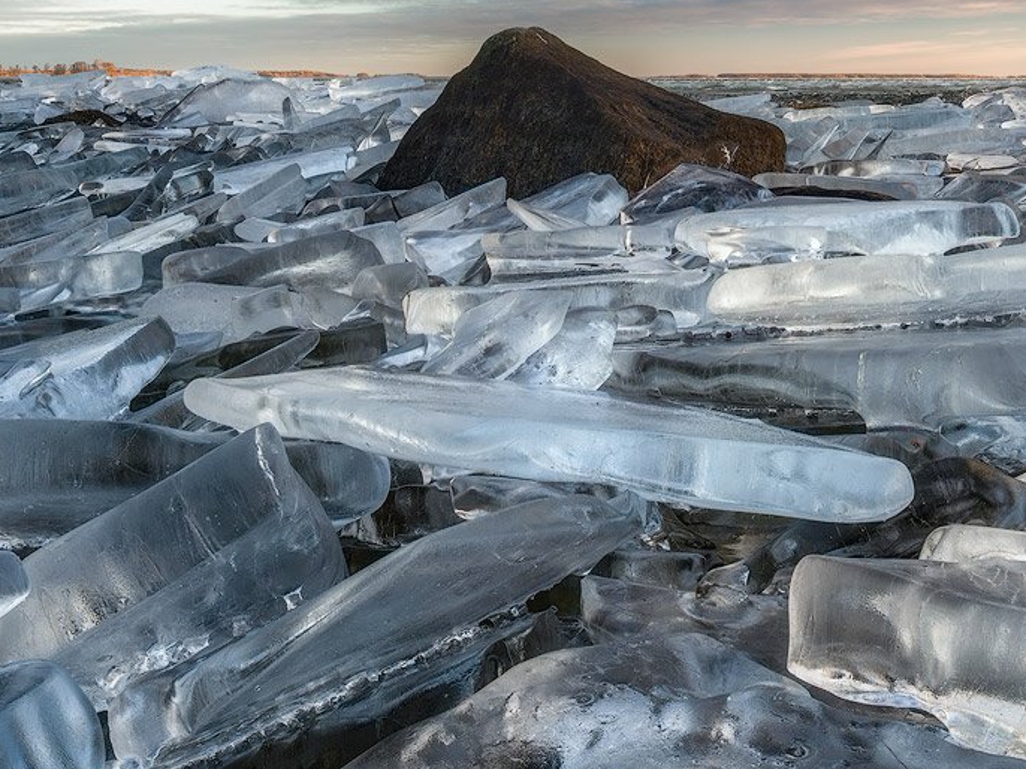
What's the distance between the ice shard at x=567, y=439 and the dark rock at x=564, y=124?
A) 10.8 feet
B) 7.3 feet
Answer:
B)
Need the ice shard at x=567, y=439's length.
A) 1.2 feet
B) 2.5 feet
Answer:
B)
Who's closer to the camera, the dark rock at x=564, y=124 or the ice shard at x=567, y=439?
A) the dark rock
B) the ice shard
Answer:
B)
